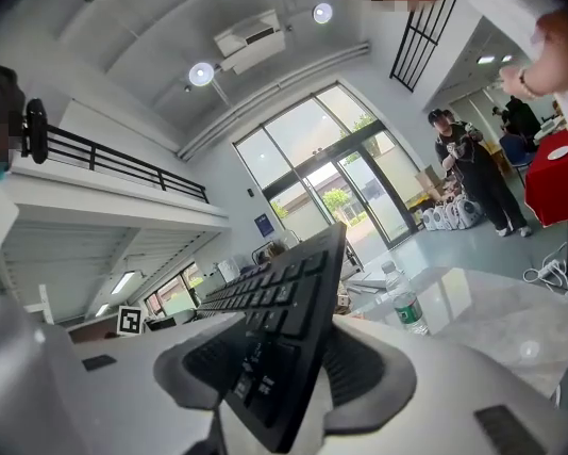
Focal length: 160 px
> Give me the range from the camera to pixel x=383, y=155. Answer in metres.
That's 3.180 metres.
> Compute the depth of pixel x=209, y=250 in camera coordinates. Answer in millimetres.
It's 3556 millimetres away.
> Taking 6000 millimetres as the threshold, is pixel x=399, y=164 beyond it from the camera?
nope
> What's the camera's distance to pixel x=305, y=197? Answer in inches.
About 137.7 inches.
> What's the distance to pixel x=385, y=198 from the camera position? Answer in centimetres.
312.6 centimetres or so.
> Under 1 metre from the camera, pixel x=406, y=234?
nope
